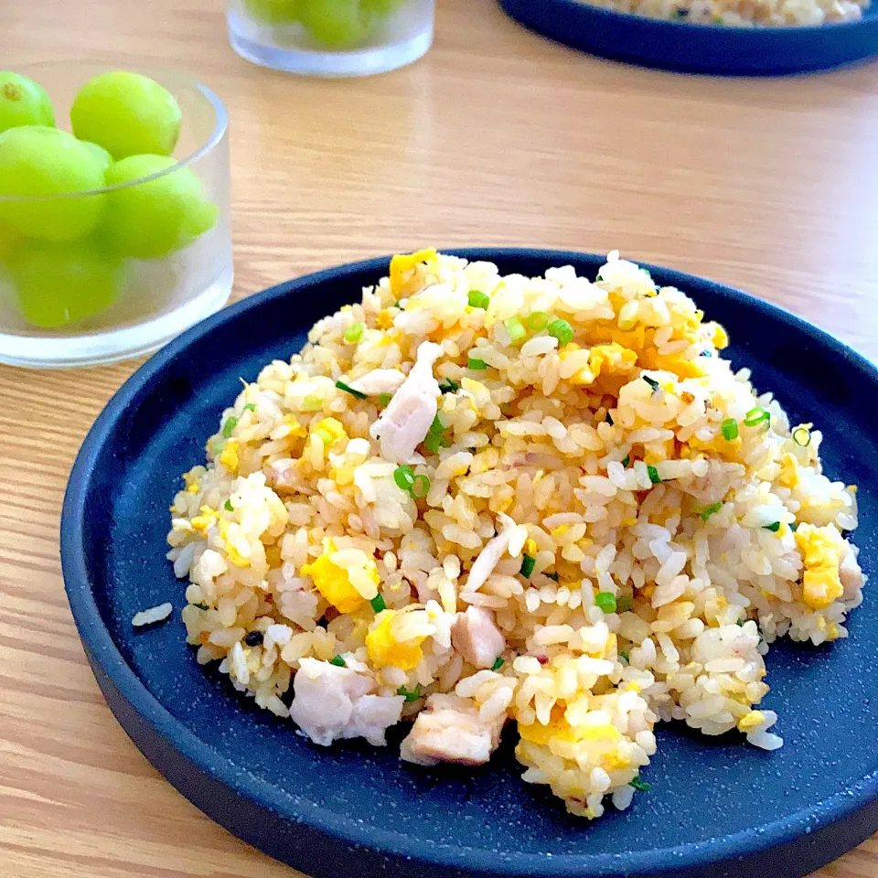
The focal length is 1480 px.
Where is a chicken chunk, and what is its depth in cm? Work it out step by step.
Pixel: (410, 409)
Edges: (389, 460), (435, 344)
Size in the image = √((435 - 389)² + (460 - 344)²) = 125 px
Actual size ≈ 2.9 cm
Depth = focal length · actual size / size in the image = 1480 · 2.9 / 125 = 34.3 cm
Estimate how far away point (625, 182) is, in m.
0.54
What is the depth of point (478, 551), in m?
0.34
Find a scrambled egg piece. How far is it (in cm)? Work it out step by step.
Pixel: (820, 564)
Edges: (818, 528), (823, 608)
Size in the image = √((823 - 818)² + (608 - 528)²) = 80 px
Actual size ≈ 1.8 cm
Depth = focal length · actual size / size in the image = 1480 · 1.8 / 80 = 33.3 cm
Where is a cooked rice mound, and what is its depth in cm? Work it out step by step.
Pixel: (514, 525)
Edges: (174, 514), (854, 547)
Size in the image = √((854 - 174)² + (547 - 514)²) = 681 px
Actual size ≈ 15.5 cm
Depth = focal length · actual size / size in the image = 1480 · 15.5 / 681 = 33.7 cm
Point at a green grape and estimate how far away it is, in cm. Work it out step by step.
Pixel: (155, 208)
Edges: (107, 207), (219, 209)
Size in the image = √((219 - 107)² + (209 - 207)²) = 112 px
Actual size ≈ 3.0 cm
Depth = focal length · actual size / size in the image = 1480 · 3.0 / 112 = 39.6 cm
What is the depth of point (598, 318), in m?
0.34
